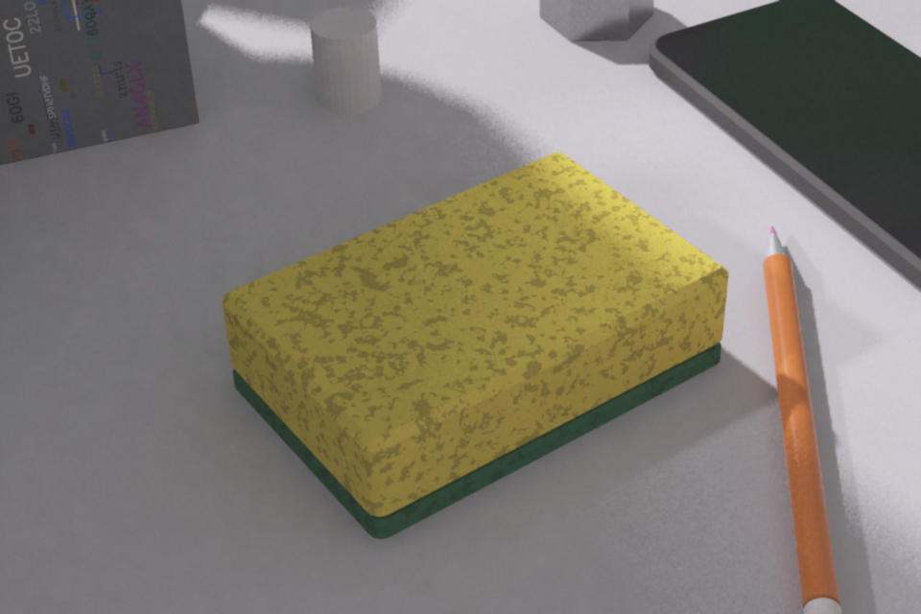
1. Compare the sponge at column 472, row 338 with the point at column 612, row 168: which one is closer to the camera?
The sponge at column 472, row 338, it seems.
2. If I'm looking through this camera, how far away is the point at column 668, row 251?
I'd estimate 38.0 cm.
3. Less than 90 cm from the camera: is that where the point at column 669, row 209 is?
yes
